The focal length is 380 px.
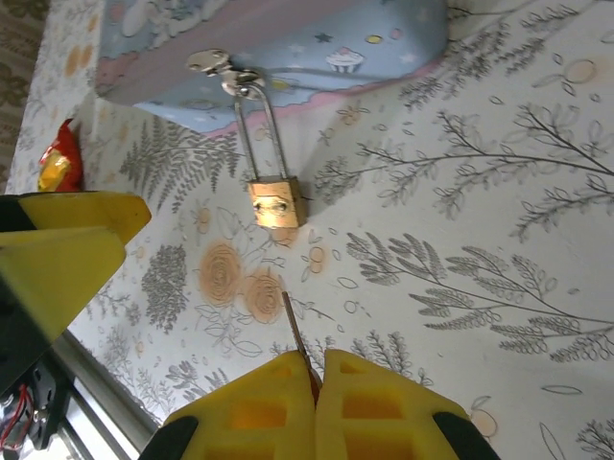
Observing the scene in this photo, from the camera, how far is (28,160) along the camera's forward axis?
0.498 m

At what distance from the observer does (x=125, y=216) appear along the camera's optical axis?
0.678 feet

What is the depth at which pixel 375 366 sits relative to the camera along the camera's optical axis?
8.1cm

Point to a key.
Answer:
(296, 334)

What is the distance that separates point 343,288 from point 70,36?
50.5cm

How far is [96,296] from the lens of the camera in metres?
0.330

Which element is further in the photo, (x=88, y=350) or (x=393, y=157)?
(x=88, y=350)

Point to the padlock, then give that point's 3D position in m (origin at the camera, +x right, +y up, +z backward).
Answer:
(276,202), at (-0.017, 0.014, -0.190)

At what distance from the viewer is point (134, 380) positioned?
0.905 feet

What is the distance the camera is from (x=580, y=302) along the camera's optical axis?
124 millimetres

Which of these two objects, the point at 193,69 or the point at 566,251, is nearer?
the point at 566,251

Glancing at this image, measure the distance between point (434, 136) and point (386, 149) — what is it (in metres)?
0.023

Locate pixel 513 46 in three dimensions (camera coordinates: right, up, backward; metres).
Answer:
(0.082, 0.073, -0.148)

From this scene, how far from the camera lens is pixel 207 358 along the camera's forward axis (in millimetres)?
231

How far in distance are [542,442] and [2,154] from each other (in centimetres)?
76.3

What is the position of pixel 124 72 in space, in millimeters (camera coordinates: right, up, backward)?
(-94, 79, -187)

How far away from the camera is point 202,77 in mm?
178

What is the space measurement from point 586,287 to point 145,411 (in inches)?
10.80

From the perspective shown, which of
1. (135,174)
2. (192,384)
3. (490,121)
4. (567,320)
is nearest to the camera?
(567,320)
